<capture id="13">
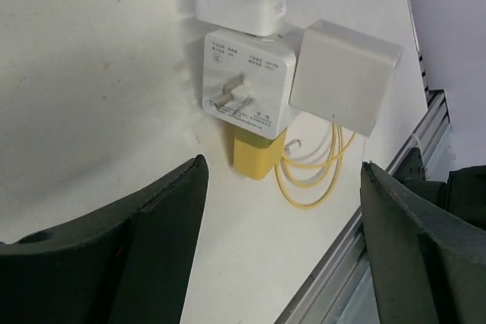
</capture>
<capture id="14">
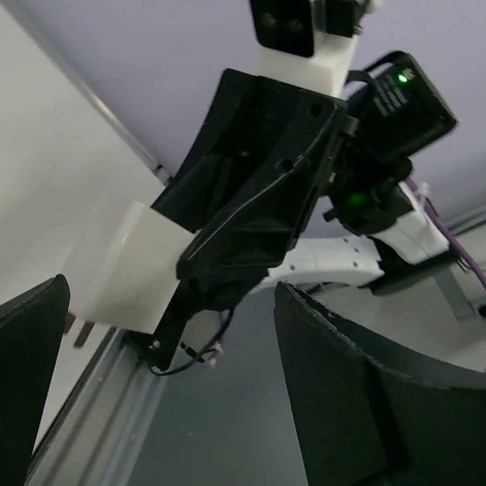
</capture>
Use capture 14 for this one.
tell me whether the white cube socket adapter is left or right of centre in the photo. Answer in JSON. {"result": "left"}
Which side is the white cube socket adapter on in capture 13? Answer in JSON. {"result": "right"}
